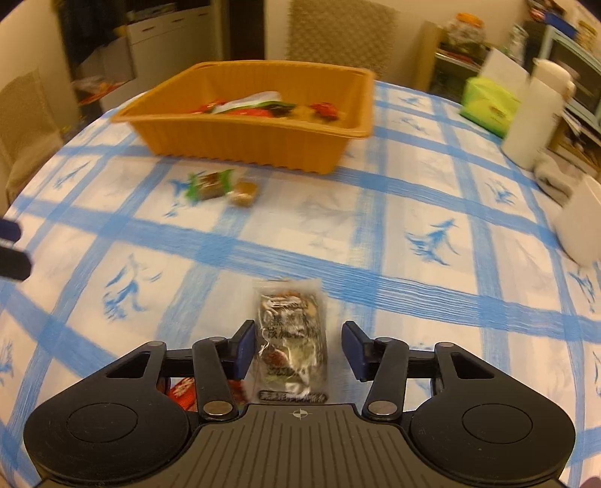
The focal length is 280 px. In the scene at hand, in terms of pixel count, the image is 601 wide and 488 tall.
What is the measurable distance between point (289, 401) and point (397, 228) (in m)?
0.168

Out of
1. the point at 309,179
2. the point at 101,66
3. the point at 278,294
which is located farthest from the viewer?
the point at 101,66

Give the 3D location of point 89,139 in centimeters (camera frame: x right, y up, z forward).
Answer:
(-35.4, 20.3, 34.1)

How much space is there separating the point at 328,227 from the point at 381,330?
9.4 centimetres

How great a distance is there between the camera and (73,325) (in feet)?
0.535

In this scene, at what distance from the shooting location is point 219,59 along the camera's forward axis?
247.5cm

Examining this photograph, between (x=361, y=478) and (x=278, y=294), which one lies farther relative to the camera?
(x=278, y=294)

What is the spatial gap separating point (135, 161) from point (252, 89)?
201 millimetres

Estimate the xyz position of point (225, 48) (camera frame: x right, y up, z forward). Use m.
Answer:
(-0.835, 2.366, 2.407)

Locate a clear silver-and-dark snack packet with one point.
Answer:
[290,337]

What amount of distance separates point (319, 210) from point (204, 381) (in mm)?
190

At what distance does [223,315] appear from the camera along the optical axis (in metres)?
0.178

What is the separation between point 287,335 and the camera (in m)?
0.133

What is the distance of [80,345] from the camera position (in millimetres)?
154

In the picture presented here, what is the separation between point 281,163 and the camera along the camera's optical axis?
0.862 ft

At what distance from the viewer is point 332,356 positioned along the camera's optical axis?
16.4 cm

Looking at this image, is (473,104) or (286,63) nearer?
(286,63)

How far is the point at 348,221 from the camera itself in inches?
9.08
